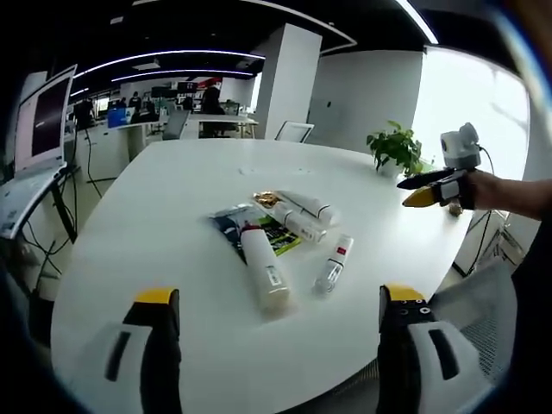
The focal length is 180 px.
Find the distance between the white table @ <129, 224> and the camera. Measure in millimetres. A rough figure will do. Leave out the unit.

279

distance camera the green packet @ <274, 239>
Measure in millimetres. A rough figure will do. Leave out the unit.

329

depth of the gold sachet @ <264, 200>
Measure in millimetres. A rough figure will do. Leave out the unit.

449

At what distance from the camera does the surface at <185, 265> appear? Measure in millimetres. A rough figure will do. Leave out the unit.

242

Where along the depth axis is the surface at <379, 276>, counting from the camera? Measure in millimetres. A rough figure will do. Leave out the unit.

282

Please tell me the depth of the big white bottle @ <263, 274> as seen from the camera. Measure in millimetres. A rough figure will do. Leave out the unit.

216

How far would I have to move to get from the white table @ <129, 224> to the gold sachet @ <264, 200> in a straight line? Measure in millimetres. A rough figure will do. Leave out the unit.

323

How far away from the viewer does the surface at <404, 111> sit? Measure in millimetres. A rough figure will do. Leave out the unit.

1875

